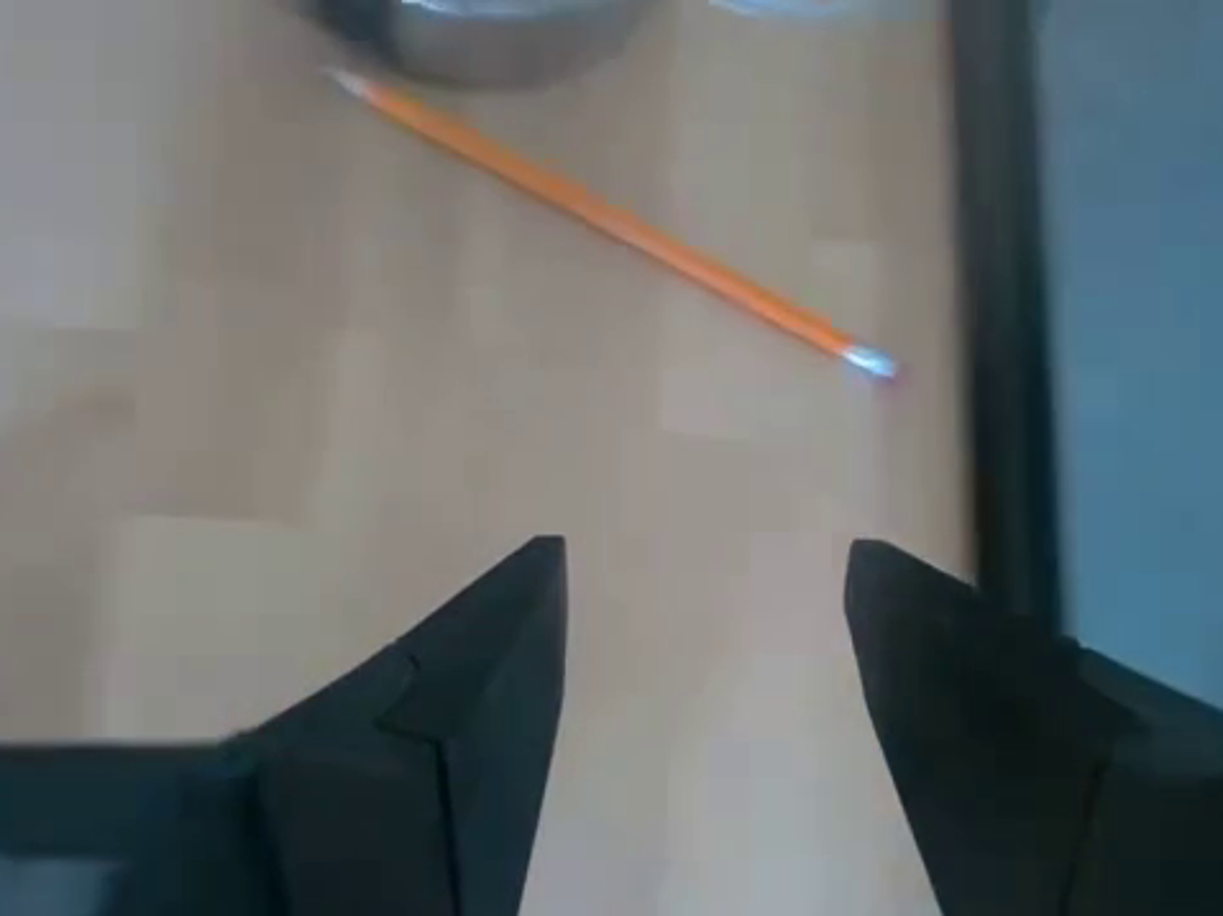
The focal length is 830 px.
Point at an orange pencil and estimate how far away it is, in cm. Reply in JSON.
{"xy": [607, 221], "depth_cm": 24.4}
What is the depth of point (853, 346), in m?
0.257
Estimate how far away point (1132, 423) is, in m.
0.286
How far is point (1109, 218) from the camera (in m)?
0.298
